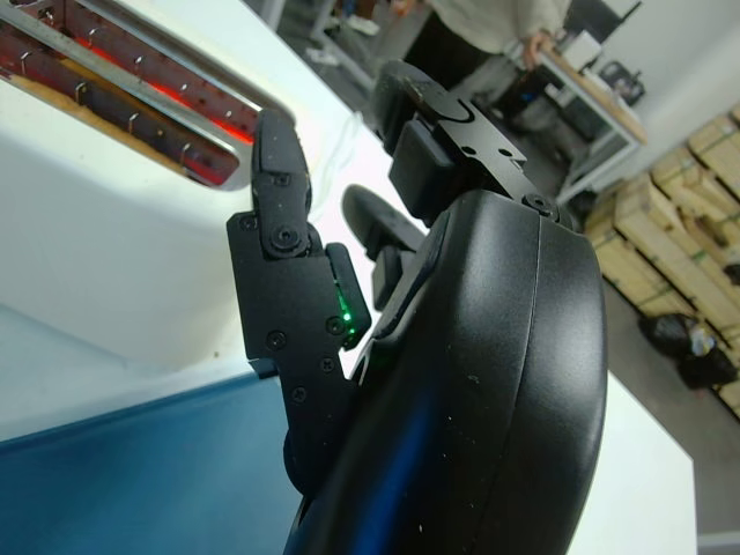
i need the depth for pixel <655, 30>
In centimeters, please. Roughly is fine. Digits only.
290
i need the depth for pixel <119, 430>
In centimeters, please. Roughly is fine. Digits only.
21
i need the depth for pixel <58, 217>
In centimeters, please. Roughly is fine. Digits only.
14
i need the depth for pixel <661, 57>
In centimeters, please. Roughly is fine. Digits only.
296
